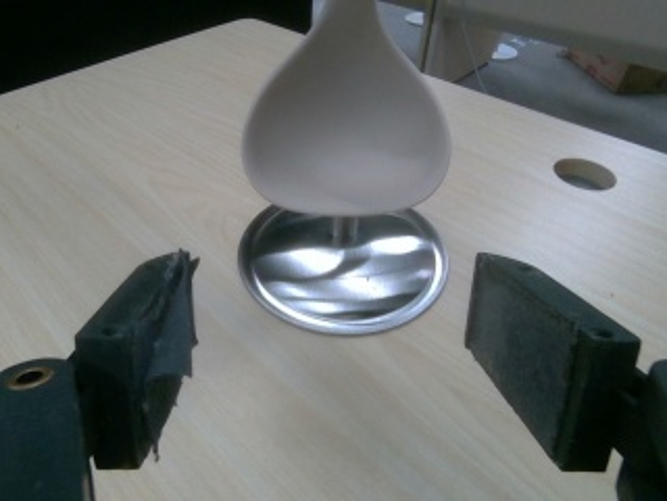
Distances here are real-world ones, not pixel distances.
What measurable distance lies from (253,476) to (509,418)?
0.136 meters

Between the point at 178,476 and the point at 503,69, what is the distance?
2.624m

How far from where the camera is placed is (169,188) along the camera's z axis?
384 mm

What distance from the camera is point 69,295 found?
29.2 cm

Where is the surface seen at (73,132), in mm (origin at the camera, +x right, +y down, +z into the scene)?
(-274, -125, 453)

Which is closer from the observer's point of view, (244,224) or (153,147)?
(244,224)

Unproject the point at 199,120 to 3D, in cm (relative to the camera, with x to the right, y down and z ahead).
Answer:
(-14.6, -14.1, 47.7)

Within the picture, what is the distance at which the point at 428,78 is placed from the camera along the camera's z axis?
1.841 feet

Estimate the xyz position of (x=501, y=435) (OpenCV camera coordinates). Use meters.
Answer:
(0.085, 0.094, 0.239)

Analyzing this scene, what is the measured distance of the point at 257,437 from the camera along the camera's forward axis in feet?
0.752

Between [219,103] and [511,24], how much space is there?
1633 millimetres

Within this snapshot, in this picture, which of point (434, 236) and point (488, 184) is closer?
point (434, 236)

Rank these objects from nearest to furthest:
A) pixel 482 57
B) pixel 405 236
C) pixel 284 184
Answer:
pixel 284 184 → pixel 405 236 → pixel 482 57

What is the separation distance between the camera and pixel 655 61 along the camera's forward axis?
5.016ft

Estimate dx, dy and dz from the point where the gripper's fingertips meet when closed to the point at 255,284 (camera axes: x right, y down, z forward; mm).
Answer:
(-51, 17, 189)

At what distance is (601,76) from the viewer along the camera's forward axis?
2.335 metres

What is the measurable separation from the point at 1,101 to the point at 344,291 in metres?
0.497

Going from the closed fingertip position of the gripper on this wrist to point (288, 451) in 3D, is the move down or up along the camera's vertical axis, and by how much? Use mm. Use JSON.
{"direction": "down", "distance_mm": 94}

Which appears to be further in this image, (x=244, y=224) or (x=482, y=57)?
(x=482, y=57)

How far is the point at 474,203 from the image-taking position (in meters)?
0.380

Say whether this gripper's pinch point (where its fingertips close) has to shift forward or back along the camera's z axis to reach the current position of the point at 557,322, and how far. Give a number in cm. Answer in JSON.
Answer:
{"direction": "back", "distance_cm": 3.7}

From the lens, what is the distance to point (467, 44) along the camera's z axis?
2179 millimetres

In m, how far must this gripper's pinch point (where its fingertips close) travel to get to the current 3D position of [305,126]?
0.090

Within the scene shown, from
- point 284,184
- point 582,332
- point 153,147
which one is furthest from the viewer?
point 153,147

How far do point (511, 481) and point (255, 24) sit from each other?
2.326ft

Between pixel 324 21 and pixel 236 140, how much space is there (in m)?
0.298

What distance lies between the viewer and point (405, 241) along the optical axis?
33.3cm
